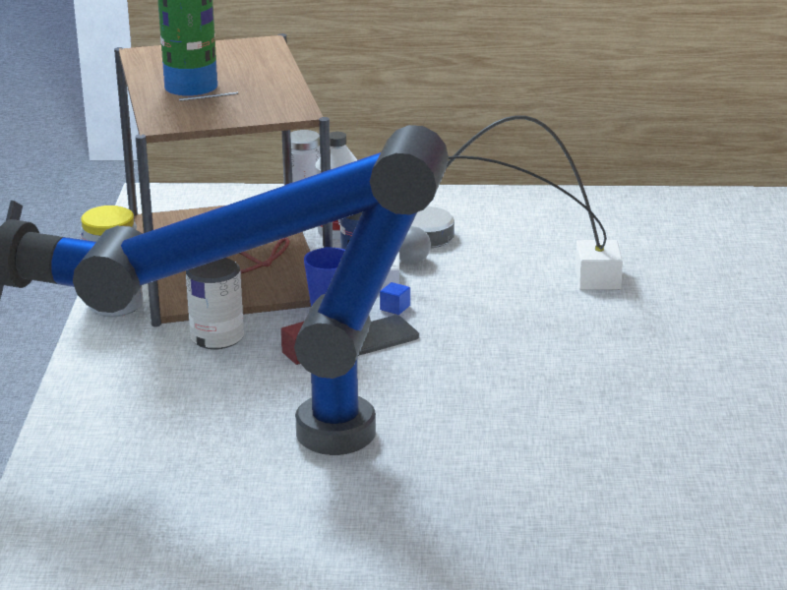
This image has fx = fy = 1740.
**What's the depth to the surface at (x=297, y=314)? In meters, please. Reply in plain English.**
About 2.47 meters from the camera.

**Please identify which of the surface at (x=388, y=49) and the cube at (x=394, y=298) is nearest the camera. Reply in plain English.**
The cube at (x=394, y=298) is closer.

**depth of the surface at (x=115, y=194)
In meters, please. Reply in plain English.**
Somewhere near 4.51 meters.

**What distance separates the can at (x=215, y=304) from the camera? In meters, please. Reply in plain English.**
Roughly 2.35 meters from the viewpoint.

